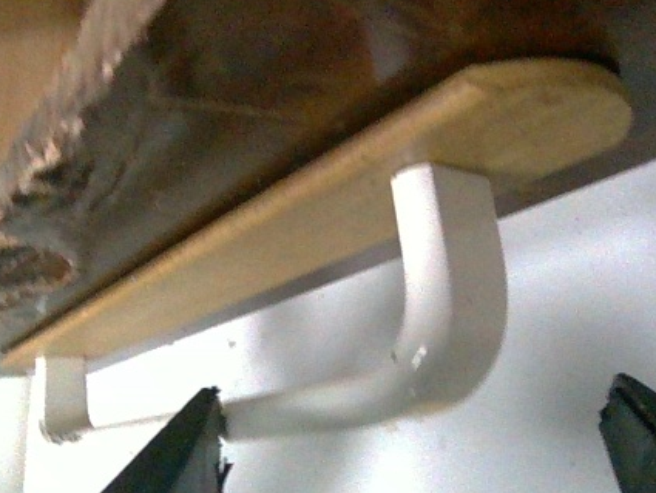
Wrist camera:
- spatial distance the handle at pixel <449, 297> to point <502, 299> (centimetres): 1
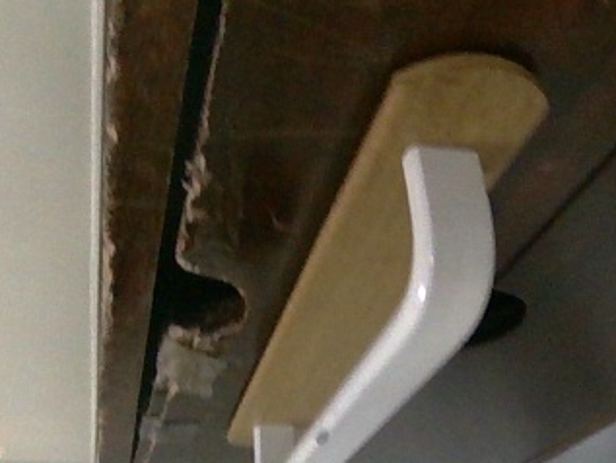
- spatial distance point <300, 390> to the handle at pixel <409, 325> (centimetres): 11
